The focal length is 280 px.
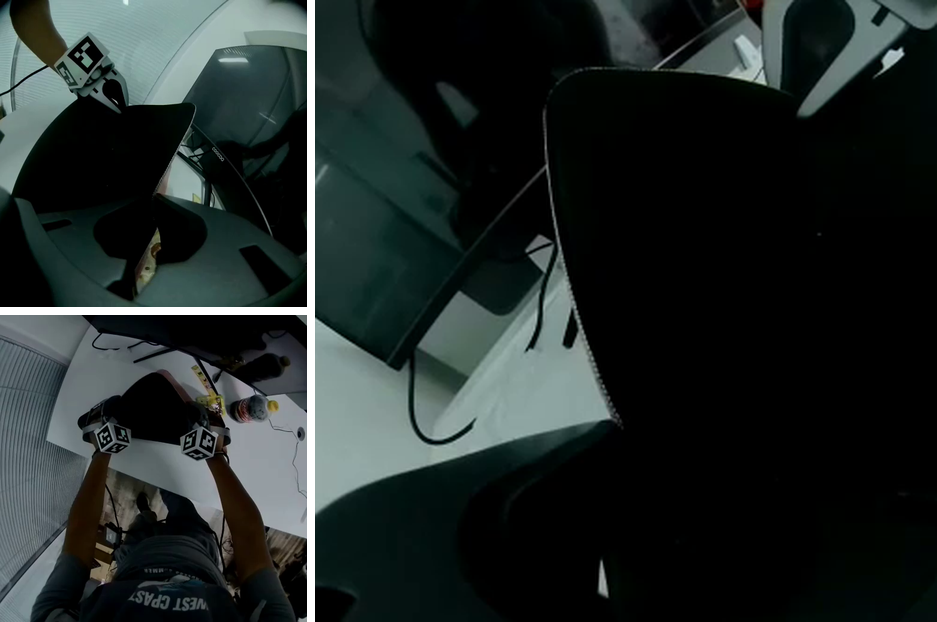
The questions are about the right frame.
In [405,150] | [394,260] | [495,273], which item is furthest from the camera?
[495,273]

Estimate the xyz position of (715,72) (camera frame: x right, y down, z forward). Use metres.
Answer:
(0.168, -0.447, 0.408)

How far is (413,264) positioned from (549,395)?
178 mm

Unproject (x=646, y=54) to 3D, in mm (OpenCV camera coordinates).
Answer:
(21, -282, 239)

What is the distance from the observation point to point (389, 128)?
6.67 inches

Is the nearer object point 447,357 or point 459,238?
point 459,238

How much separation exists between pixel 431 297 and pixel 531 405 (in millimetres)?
144

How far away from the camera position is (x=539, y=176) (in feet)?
0.834

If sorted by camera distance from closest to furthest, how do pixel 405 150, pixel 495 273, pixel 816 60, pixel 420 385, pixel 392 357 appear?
pixel 816 60, pixel 405 150, pixel 392 357, pixel 495 273, pixel 420 385

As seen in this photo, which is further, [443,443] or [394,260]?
[443,443]

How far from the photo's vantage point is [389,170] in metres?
0.185

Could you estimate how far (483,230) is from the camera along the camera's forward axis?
25.0 cm

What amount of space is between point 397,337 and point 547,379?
0.161m

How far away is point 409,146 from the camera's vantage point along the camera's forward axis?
185 mm

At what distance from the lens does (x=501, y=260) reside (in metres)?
0.350

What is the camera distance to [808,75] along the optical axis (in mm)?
139

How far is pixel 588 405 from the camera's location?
0.207 metres

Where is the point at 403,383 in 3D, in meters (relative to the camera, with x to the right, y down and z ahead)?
(-0.423, 0.147, 0.458)

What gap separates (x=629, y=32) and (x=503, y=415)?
43.6cm

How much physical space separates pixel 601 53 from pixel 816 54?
0.203m

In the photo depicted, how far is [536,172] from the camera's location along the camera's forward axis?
0.250 m

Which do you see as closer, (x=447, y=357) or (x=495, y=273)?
(x=495, y=273)

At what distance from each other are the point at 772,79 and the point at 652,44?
0.175 m
